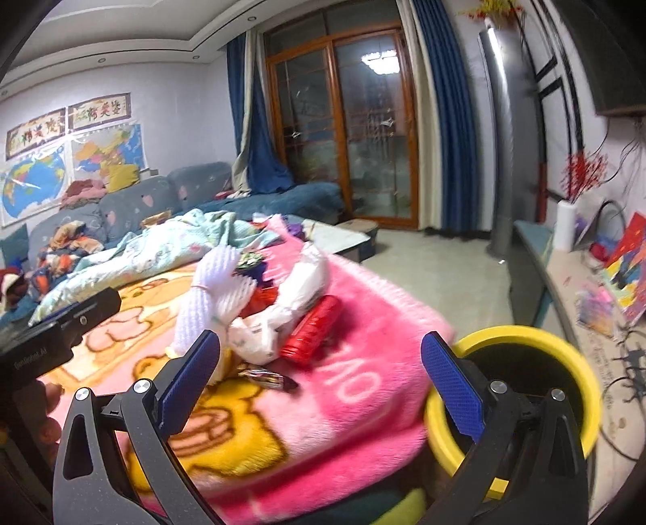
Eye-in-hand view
As seen in the photo, which lies farther from the camera: the spot at (324, 227) or the spot at (133, 323)?

The spot at (324, 227).

What's the depth to the spot at (428, 150)? In metres, please.

Approximately 1.74 meters.

Distance of the spot at (395, 240) from the lens? In metres, please.

Approximately 2.12 meters.

Estimate how far from the lens the spot at (181, 209) is. In metres, please.

Approximately 2.50 meters.

